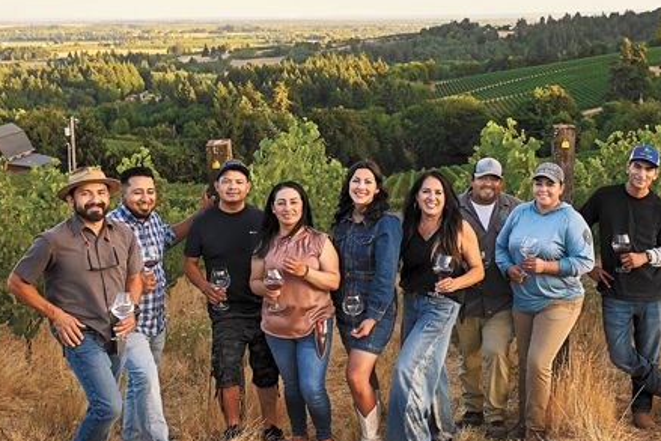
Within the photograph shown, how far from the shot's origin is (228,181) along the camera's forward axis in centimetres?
474

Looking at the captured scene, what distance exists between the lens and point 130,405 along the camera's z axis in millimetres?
4667

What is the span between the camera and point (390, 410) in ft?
15.4

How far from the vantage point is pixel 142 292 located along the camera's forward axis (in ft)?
15.0

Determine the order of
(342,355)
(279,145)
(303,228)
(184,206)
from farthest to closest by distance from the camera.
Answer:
(184,206)
(279,145)
(342,355)
(303,228)

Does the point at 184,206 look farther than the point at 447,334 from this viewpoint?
Yes

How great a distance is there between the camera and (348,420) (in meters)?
5.43

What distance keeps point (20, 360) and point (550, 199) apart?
3.93 metres

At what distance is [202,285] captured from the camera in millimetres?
4829

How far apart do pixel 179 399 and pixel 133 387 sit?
5.48ft

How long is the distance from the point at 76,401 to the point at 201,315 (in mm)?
2977

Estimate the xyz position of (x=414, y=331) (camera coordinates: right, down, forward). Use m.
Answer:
(0.42, 0.55, 4.61)

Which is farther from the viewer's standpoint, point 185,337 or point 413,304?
point 185,337

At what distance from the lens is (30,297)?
412 centimetres

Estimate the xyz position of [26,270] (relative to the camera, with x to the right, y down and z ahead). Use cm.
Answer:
(-130, 21, 415)

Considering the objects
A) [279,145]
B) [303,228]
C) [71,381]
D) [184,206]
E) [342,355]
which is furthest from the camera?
[184,206]

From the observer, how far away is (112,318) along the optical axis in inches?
172

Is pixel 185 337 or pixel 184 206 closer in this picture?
pixel 185 337

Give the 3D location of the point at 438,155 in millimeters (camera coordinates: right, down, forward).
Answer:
(7576, -4515, 64085)

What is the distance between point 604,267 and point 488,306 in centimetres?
69

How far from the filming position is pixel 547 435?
4.89m

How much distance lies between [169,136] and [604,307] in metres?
78.4

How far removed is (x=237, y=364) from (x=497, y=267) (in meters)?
1.46
